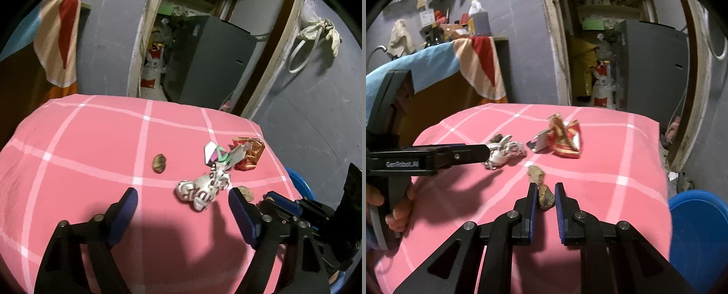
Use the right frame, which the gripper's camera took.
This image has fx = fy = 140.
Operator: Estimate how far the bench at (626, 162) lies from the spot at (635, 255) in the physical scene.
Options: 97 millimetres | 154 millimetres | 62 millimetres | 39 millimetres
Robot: 97 millimetres
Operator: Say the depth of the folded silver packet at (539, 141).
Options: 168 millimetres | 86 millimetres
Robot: 168 millimetres
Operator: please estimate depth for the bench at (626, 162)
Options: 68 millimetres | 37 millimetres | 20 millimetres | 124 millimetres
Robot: 124 millimetres
